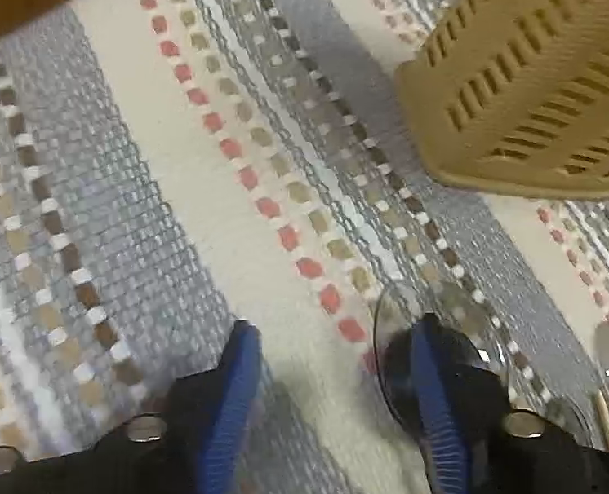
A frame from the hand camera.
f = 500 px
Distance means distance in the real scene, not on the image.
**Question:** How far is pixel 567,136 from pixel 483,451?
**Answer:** 0.157 m

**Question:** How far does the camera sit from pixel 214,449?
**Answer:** 0.084 m

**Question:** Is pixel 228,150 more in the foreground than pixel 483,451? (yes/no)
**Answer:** No

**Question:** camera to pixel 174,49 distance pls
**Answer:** 0.187 m

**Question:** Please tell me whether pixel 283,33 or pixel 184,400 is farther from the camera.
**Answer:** Pixel 283,33

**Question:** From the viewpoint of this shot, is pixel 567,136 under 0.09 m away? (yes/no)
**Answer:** No

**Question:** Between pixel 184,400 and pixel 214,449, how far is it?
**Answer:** 0.014 m

